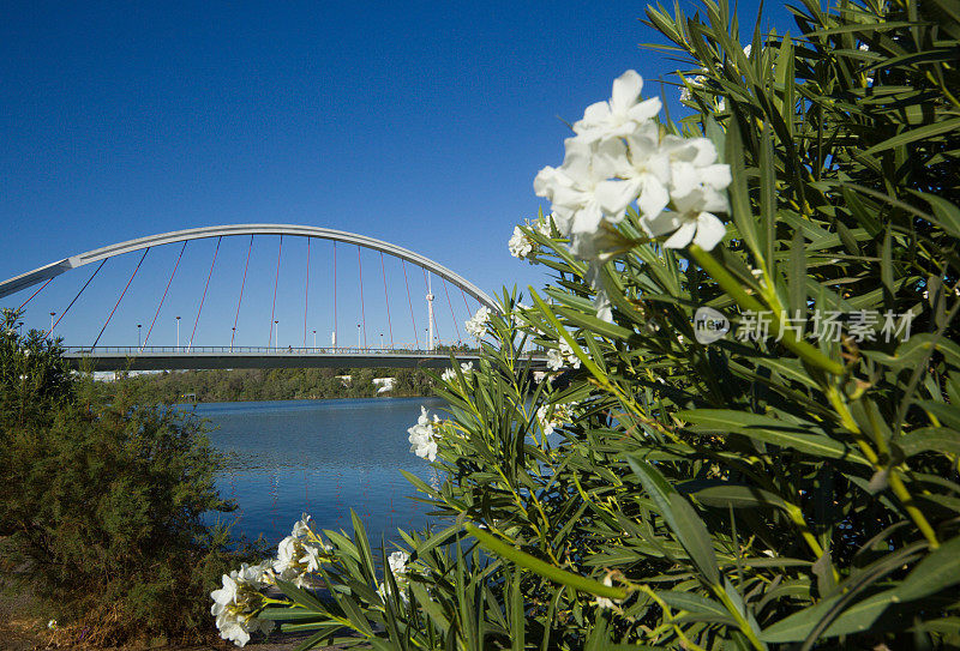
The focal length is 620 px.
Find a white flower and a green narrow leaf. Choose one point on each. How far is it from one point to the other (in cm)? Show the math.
White flower: at (693, 194), depth: about 34.5 cm
Green narrow leaf: at (768, 431), depth: about 43.5 cm
Offset across the image: about 16.8 cm
Depth offset = 43.5 - 34.5 = 9.0 cm
Total distance = sqrt(offset across the image^2 + depth offset^2) = sqrt(16.8^2 + 9.0^2) = 19.1 cm
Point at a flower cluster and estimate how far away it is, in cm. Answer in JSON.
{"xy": [633, 176], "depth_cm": 36.5}
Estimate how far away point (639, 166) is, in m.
0.36
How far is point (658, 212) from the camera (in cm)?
33.6
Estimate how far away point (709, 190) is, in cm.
34.6
